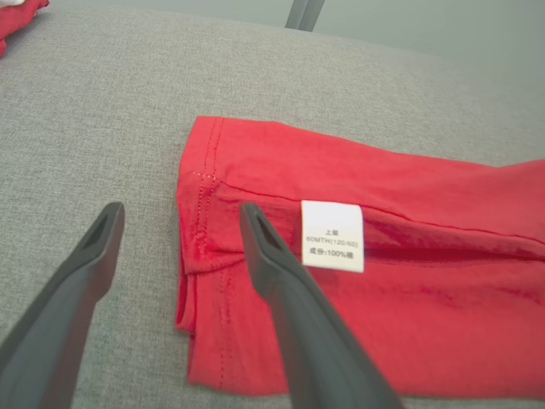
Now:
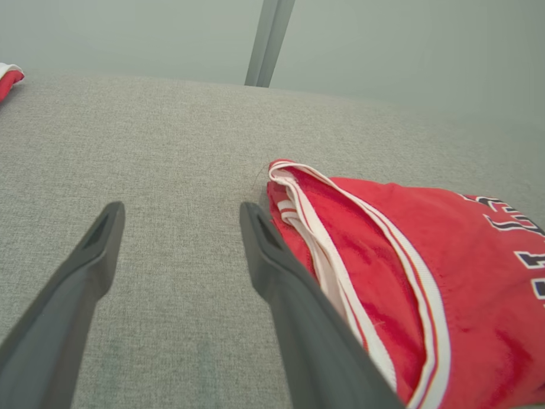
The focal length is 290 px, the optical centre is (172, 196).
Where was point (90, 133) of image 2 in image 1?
[122, 64]
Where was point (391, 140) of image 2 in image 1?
[457, 95]
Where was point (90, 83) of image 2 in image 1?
[120, 13]
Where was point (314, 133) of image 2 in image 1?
[372, 80]
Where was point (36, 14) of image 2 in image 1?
out of view
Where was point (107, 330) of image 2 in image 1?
[145, 269]
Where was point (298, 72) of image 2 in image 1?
[344, 24]
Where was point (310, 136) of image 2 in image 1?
[369, 82]
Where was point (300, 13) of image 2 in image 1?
out of view
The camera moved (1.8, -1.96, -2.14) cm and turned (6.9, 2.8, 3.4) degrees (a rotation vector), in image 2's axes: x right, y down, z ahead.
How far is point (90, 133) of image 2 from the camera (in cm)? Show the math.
In image 1: (122, 64)
Lens distortion: small
Corrected for the turn = (122, 64) rotated by (-6.9, -2.8, -3.4) degrees = (103, 106)
Parallax in y = 106 − 133 = -27 px
Pixels from centre = 106 − 196 = -90 px
Depth = (focal length × move down − pixels from centre × move ahead) ÷ parallax = (290 × (-1.96) − (-90) × (-2.14)) ÷ (-27) = (-568.4 − 192.6) ÷ (-27) = -761 ÷ (-27) = 28.2 cm
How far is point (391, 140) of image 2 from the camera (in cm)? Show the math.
In image 1: (457, 95)
Lens distortion: too large to triangulate
Estimated depth ≈ 31.8 cm
